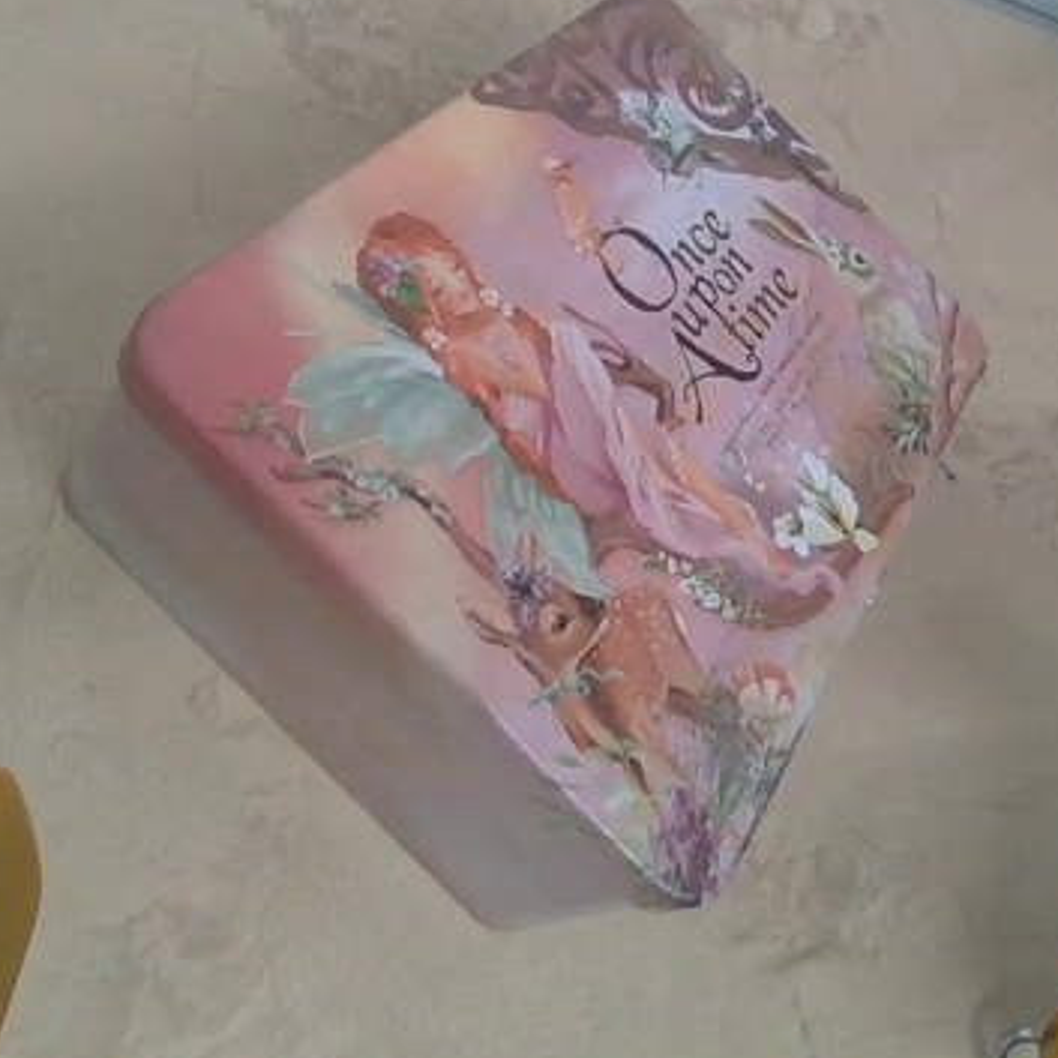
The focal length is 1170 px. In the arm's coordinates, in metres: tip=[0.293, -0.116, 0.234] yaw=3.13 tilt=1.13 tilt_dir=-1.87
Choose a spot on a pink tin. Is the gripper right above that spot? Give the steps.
Pink tin: pixel (526, 460)
Spot straight below the gripper: (31, 1019)
Gap right in the image ≈ 0.068 m
Gap up in the image ≈ 0.117 m
Image right, in the arm's axes = (cos(yaw), sin(yaw)) = (cos(3.13), sin(3.13)) = (-1.000, 0.012)
Image up, in the arm's axes = (-sin(yaw), cos(yaw)) = (-0.012, -1.000)
Move = gap right · image right + gap up · image up = 0.068 · (-1.000, 0.012) + 0.117 · (-0.012, -1.000) = (-0.069, -0.116) m
New position = tip + move = (0.293, -0.116) + (-0.069, -0.116) = (0.224, -0.232) m
Distance to move = √((-0.069)² + (-0.116)²) = 0.135 m
Lined up (within 0.02 m)? 0.135 ≥ 0.02, so no
